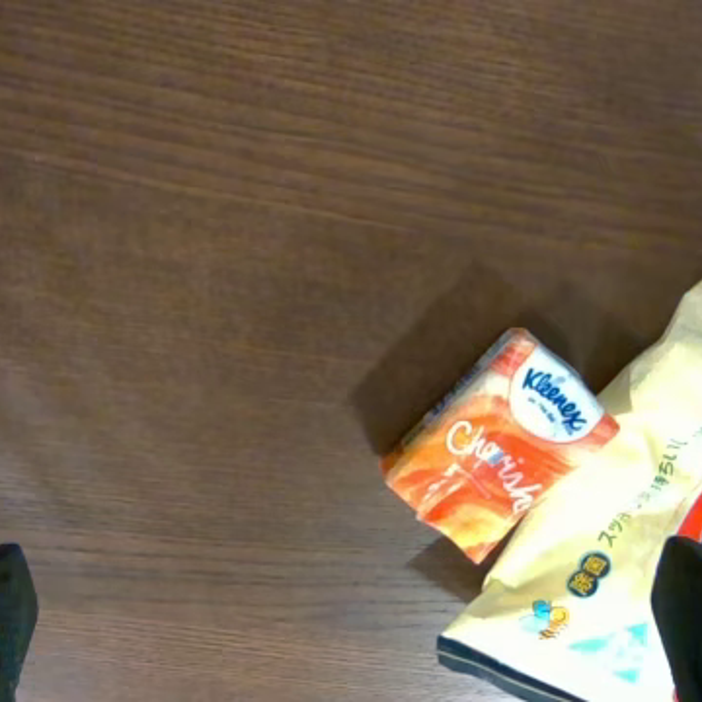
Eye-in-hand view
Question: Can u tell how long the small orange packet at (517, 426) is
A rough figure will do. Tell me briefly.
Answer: 8 centimeters or so.

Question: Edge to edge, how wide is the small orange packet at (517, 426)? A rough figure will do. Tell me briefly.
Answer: Approximately 5 centimeters.

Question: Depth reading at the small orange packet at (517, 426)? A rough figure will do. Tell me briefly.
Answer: Approximately 22 centimeters.

